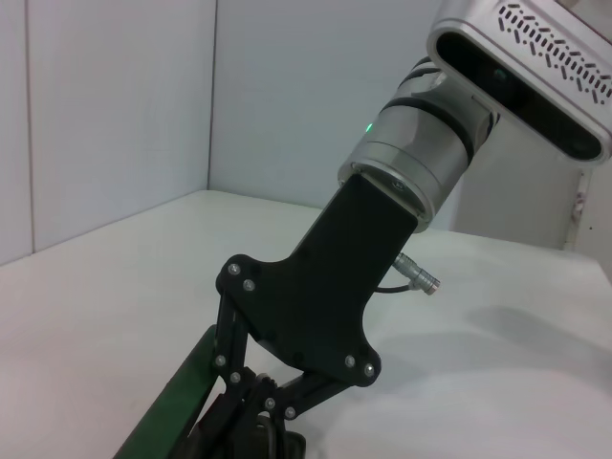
how much farther is the surface at (145, 153) compared to the surface at (77, 323)
[a] 70.2 centimeters [b] 18.3 centimeters [c] 44.9 centimeters [d] 28.7 centimeters
d
how much farther is the surface at (54, 271) compared to the green wall at pixel (177, 407)
[a] 52.6 centimeters [b] 32.1 centimeters
b
how much farther is the surface at (569, 234) compared to the surface at (48, 146)
[a] 479.4 centimeters [b] 125.1 centimeters [c] 244.9 centimeters [d] 938.3 centimeters
b
